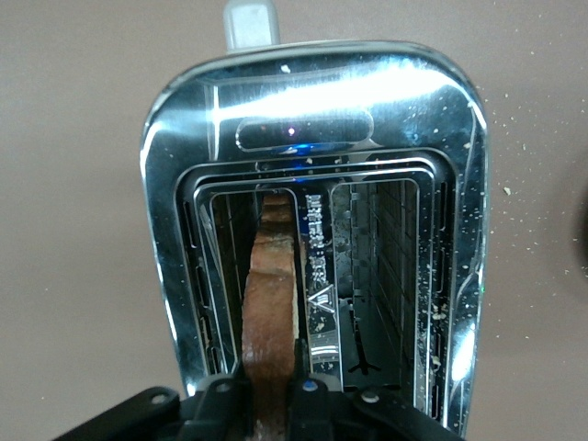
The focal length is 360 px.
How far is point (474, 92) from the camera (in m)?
0.137
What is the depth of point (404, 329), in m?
0.174
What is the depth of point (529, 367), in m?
0.386
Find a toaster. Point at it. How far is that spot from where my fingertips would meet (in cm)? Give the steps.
Where the fingertips would meet: pixel (274, 359), depth: about 16.4 cm
Toaster: pixel (366, 130), depth: about 13.5 cm
Forward = object depth - fingertip depth = 13.5 - 16.4 = -2.9 cm
Right of the fingertips: about 3.7 cm
Down from the fingertips: about -9.8 cm
Distance = sqrt(forward^2 + right^2 + down^2) = sqrt((-2.9)^2 + 3.7^2 + (-9.8)^2) = 10.9 cm
